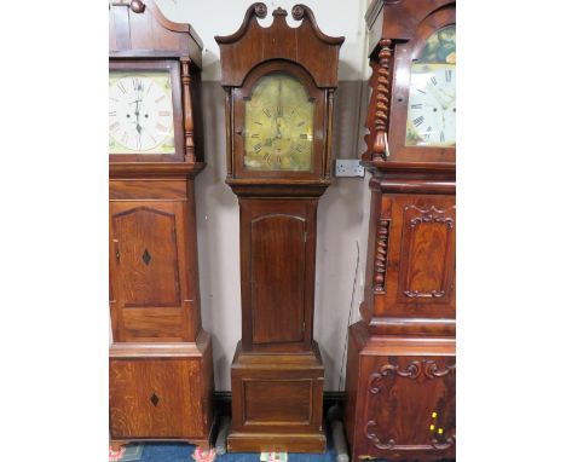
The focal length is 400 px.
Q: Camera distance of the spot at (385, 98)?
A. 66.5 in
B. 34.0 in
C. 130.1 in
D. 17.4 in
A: A.
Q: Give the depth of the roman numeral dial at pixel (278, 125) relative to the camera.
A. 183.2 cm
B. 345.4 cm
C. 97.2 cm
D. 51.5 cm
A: A.
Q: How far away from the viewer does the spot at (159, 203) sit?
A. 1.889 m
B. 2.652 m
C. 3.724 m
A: A.
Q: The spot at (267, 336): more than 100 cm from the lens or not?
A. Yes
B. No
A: A.
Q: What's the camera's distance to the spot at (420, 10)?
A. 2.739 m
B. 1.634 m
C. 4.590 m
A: B.
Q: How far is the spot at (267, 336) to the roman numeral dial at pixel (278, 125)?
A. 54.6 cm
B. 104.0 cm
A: B.
